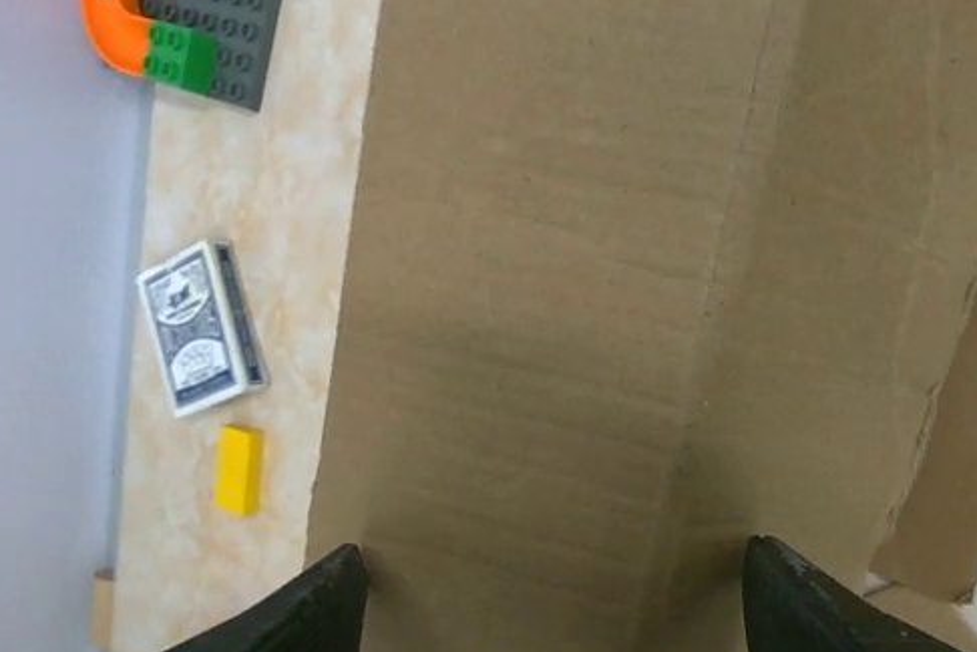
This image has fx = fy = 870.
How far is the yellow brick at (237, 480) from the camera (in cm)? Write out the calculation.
Actual size ~ 5.2 cm
Edge pixels: (235, 514), (242, 427)
Apparent size = sqrt((242 - 235)**2 + (514 - 427)**2) = 87 px
Distance from the camera = focal length * actual size / apparent size = 870 * 5.2 / 87 = 52.0 cm
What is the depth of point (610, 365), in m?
0.126
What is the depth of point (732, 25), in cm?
11.5
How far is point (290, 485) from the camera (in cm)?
50.6
